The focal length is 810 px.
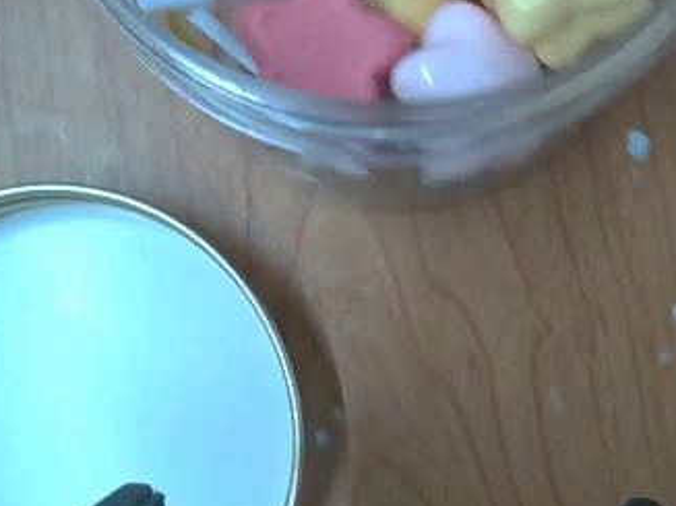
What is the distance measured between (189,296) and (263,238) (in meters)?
0.017

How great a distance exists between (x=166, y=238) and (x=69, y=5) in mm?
48

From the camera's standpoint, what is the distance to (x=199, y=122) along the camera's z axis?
14.9 cm

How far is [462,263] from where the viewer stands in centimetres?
14.3

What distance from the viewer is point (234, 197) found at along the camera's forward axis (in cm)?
14.8

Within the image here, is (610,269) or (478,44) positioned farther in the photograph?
(610,269)

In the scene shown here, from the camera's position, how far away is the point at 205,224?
0.148 m

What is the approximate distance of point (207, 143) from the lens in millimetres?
149

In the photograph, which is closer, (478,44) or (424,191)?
(478,44)

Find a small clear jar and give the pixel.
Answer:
[137, 48]

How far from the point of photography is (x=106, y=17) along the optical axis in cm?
15.2

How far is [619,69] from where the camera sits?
87 millimetres

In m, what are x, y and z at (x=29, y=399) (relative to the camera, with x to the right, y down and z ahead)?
(-0.055, 0.026, 0.148)

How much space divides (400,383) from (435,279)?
19mm

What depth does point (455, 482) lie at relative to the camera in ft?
0.462

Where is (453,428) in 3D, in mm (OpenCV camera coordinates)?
(20, 31, 141)

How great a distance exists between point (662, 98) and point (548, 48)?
0.045 meters
